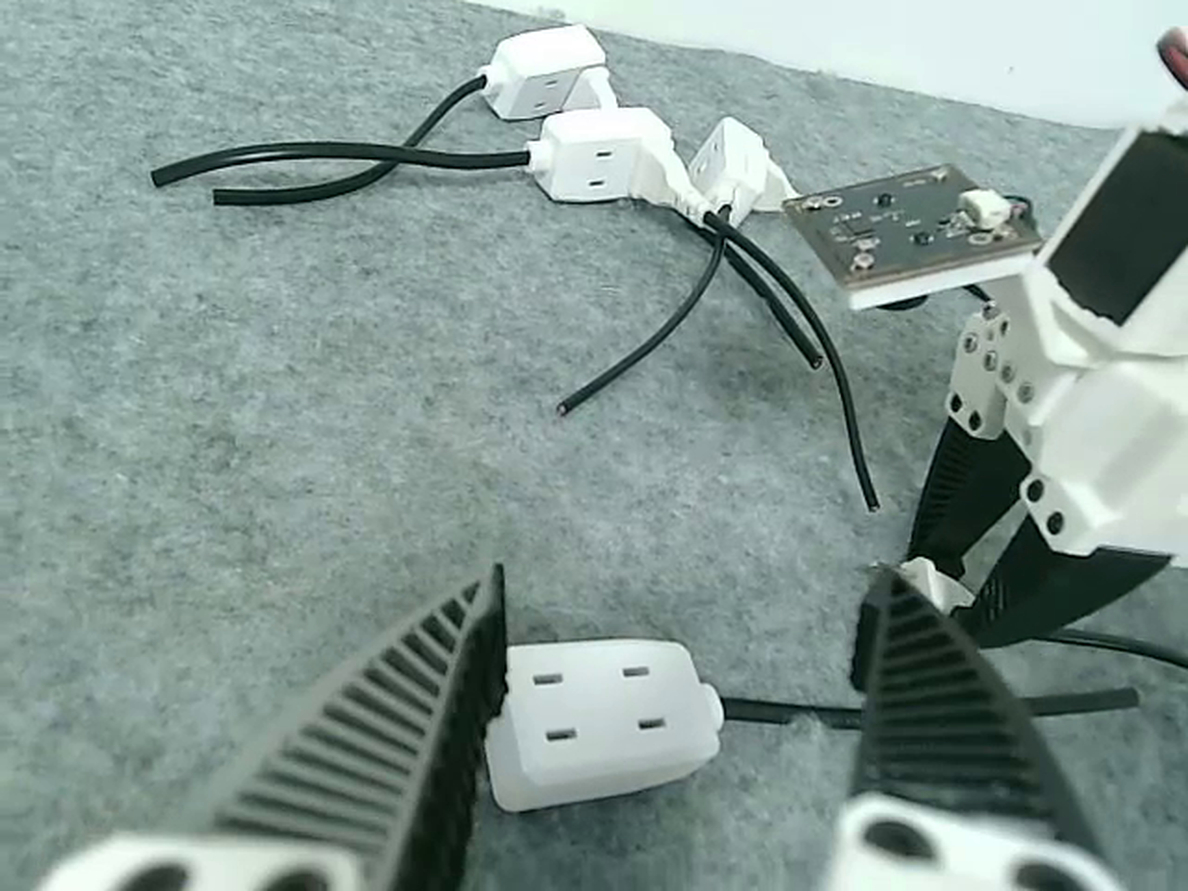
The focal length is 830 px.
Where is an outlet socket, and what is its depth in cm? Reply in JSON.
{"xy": [598, 721], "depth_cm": 17.4}
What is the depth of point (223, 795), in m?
0.080
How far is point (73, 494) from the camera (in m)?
0.186
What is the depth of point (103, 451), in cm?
19.4
